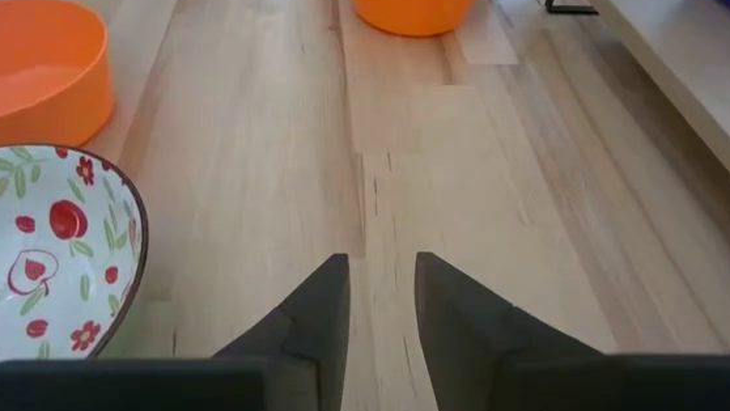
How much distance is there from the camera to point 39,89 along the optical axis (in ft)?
0.876

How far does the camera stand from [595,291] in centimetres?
21.2

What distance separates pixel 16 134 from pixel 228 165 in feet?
0.351

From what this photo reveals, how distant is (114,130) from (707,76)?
352 millimetres

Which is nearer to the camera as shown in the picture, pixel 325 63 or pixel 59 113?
pixel 59 113

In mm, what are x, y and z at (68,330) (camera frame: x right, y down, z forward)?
(-122, 52, 170)

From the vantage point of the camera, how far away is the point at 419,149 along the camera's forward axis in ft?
0.854

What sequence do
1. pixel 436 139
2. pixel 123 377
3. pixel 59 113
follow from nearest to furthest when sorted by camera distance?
1. pixel 123 377
2. pixel 59 113
3. pixel 436 139

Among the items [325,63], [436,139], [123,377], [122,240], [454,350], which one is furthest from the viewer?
[325,63]

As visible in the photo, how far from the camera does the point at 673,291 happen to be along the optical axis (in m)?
0.216

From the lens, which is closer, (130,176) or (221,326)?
(221,326)

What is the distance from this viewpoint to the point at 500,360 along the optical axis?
63mm

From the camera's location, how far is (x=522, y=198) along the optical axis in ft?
0.799

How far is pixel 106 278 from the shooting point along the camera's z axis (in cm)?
17.8

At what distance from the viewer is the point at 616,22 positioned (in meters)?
0.296

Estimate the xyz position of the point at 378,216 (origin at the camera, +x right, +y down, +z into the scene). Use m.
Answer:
(0.007, 0.006, 0.228)

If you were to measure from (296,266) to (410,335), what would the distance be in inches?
2.44

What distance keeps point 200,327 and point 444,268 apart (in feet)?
0.432

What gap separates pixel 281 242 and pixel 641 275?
18.1cm

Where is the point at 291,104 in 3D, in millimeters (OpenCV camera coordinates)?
(-49, -66, 277)

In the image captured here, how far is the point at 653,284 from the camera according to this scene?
0.217 metres

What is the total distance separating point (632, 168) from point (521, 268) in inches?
4.43
